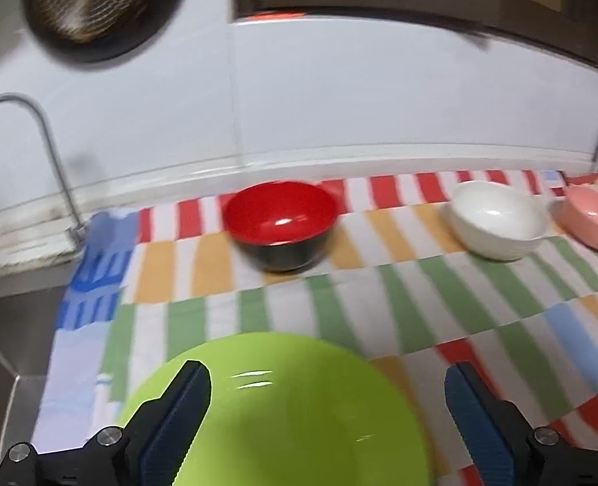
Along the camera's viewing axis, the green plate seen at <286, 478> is 19cm out.
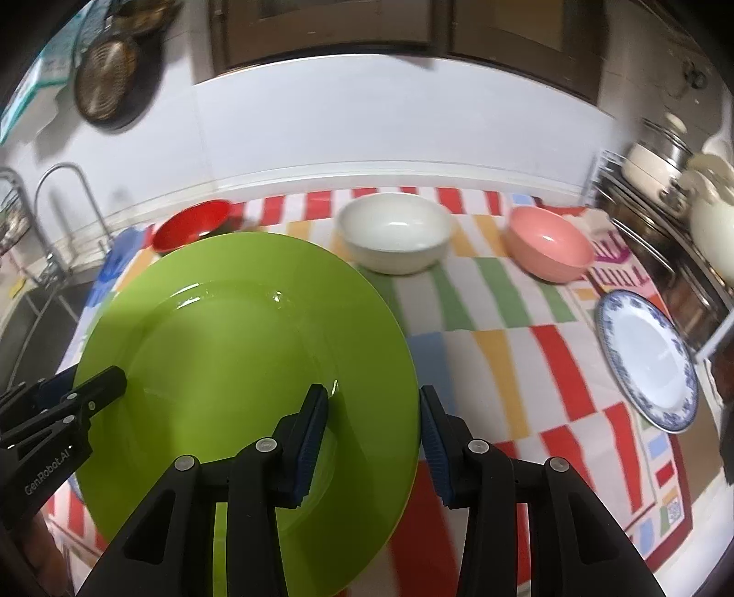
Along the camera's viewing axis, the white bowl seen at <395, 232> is 32cm out.
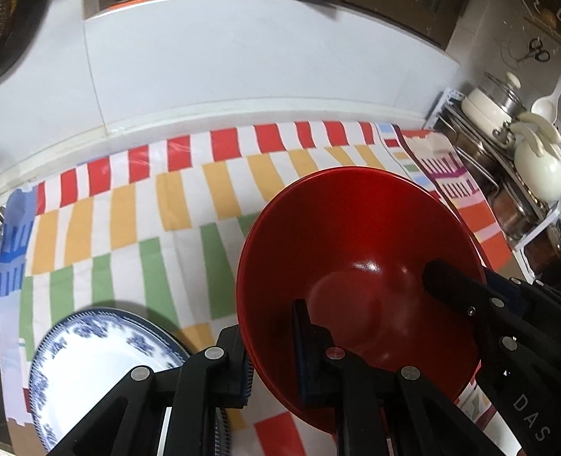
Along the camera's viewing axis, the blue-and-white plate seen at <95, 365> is 15cm out.
